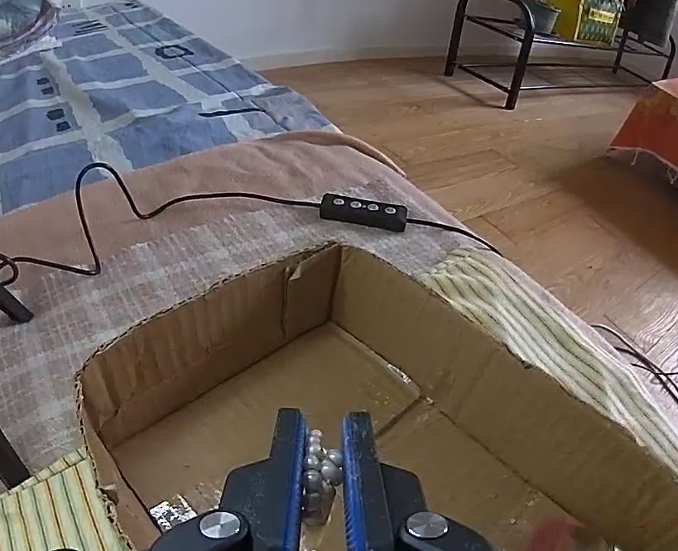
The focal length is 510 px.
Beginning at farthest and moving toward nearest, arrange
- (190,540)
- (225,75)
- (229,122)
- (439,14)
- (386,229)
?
1. (439,14)
2. (225,75)
3. (229,122)
4. (386,229)
5. (190,540)

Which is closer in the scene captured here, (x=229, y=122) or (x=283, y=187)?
(x=283, y=187)

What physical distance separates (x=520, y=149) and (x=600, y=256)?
1.576ft

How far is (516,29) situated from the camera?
1.609 meters

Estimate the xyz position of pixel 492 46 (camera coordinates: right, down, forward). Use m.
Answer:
(0.688, -1.019, 2.040)

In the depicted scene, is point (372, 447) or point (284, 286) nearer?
point (372, 447)

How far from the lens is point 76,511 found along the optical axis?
0.204 m

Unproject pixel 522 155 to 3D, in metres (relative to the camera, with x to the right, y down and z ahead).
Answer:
(0.516, -0.340, 1.345)

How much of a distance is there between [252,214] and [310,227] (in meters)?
0.048

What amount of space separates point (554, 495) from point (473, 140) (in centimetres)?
127.4

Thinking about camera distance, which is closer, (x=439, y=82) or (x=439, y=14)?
(x=439, y=82)

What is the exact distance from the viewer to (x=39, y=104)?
60.2cm

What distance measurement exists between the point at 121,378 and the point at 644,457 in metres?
0.243

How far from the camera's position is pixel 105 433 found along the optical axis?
0.221 m

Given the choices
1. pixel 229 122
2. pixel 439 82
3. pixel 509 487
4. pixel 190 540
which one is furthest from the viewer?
pixel 439 82

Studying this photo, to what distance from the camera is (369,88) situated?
62.78 inches

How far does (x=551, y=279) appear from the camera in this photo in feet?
3.057

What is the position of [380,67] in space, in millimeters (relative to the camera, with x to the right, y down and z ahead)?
(157, -773, 1785)

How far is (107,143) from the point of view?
51.2cm

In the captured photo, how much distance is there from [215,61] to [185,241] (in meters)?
0.514

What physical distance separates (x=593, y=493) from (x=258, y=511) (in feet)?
0.670

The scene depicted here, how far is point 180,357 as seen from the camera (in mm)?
239

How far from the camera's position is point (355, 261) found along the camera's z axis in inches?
11.00
